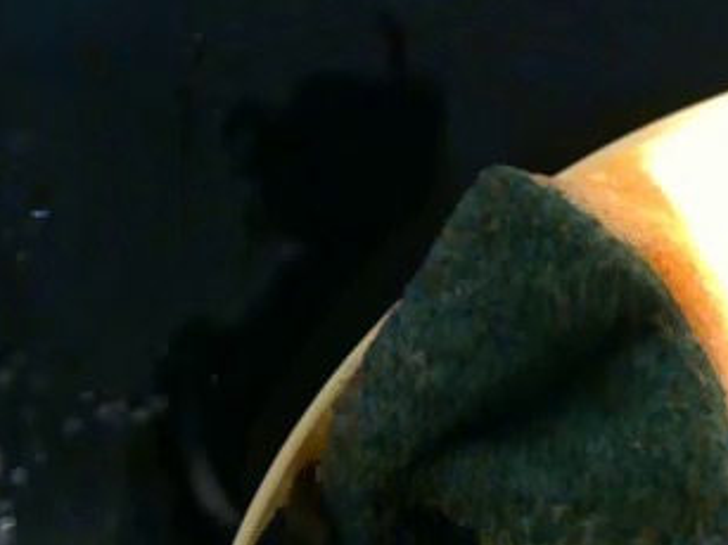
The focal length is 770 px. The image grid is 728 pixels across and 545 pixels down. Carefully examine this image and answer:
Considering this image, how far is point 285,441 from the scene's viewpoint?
0.337 feet

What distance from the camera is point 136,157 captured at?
96 millimetres

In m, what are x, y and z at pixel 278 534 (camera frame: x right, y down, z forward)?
(-0.008, 0.025, 0.074)

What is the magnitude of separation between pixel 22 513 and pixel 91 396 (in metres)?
0.019

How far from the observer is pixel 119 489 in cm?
10.3

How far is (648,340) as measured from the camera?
9.6 centimetres

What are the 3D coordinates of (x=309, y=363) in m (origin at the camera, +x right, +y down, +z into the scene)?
(-0.007, 0.012, 0.102)

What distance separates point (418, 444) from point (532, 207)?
3.1cm

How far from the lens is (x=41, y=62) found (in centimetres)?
9.3

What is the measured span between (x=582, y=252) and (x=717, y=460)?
0.033 m

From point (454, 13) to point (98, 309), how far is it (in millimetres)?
59

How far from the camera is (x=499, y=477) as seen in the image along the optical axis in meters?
0.098

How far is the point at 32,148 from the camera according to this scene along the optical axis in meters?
0.095

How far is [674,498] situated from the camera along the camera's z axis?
98mm

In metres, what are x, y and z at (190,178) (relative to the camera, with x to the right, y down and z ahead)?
(-0.022, -0.012, 0.097)

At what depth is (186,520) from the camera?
0.104 metres

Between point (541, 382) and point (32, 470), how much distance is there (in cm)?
6.7

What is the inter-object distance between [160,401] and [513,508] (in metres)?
0.047
